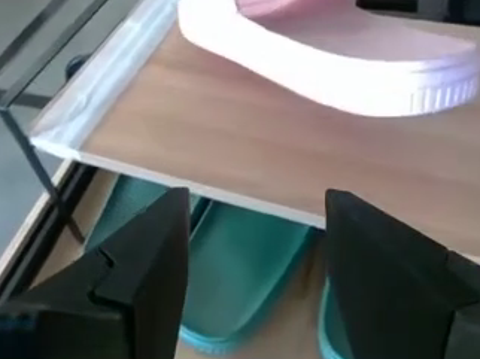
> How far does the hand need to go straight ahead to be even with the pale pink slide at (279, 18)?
It's 24.2 cm.
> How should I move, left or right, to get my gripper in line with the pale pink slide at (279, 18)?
Easy: right.
